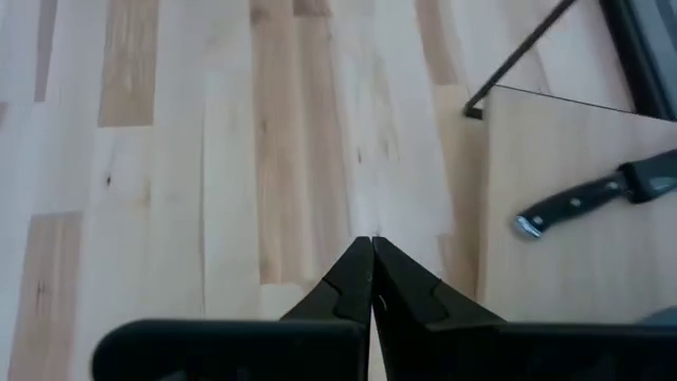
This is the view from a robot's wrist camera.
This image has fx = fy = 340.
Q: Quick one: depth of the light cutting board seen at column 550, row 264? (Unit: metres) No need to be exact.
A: 0.26
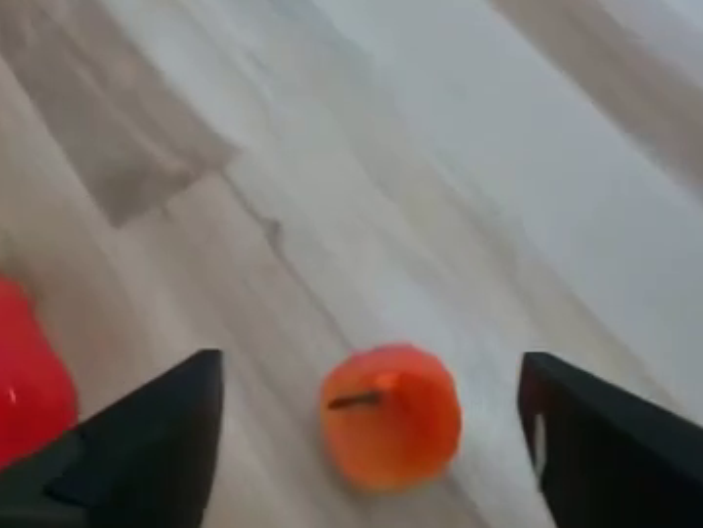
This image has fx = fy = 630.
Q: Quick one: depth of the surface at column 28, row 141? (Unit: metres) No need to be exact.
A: 0.17
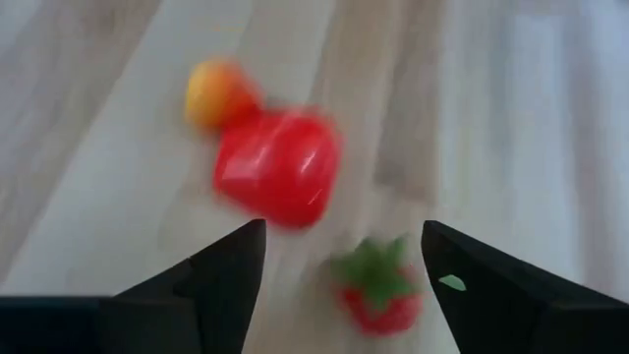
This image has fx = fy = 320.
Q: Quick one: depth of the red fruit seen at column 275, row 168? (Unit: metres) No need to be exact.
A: 0.13
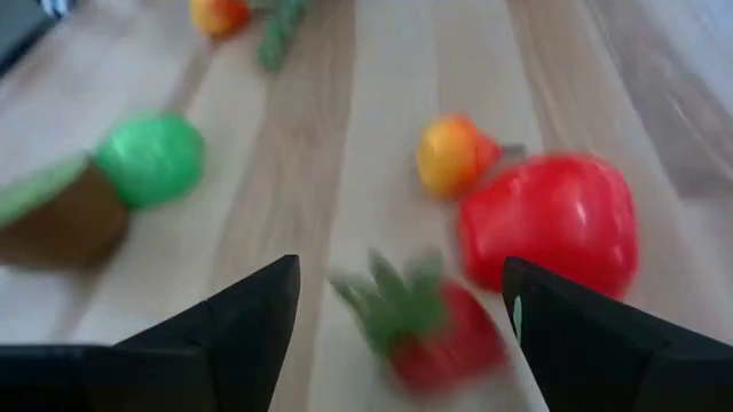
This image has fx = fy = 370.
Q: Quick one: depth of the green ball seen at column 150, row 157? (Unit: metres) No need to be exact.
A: 0.16
